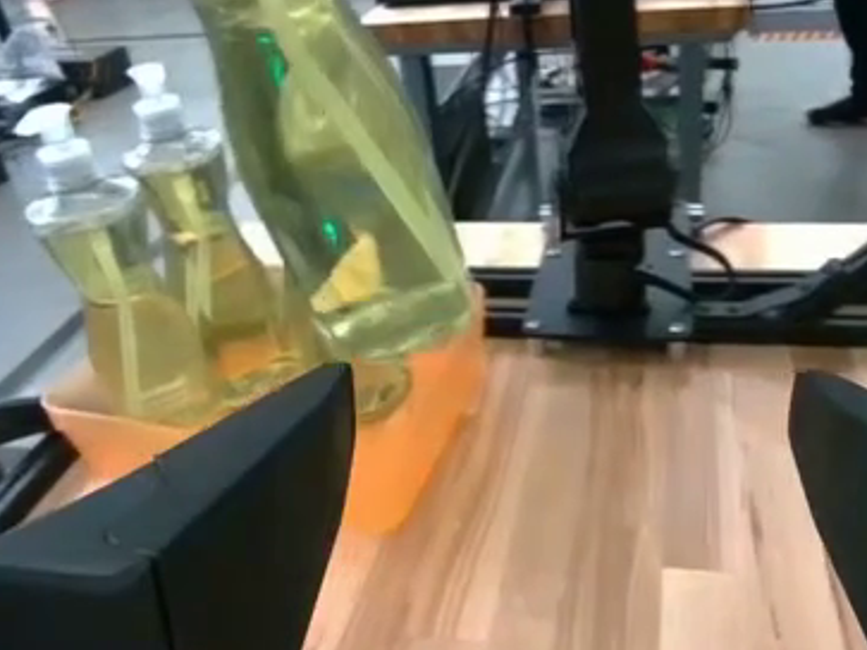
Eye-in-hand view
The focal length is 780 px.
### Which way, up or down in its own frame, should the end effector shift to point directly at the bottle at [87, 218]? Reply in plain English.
For pointing at the bottle at [87, 218], the required vertical shift in the gripper's own frame is down.

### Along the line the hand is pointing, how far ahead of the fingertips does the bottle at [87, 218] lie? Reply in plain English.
In the gripper's forward direction, the gap from the tips to the bottle at [87, 218] measures 0.324 meters.

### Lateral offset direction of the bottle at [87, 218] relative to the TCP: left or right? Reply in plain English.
In the photo, the bottle at [87, 218] is found to the left of the gripper.

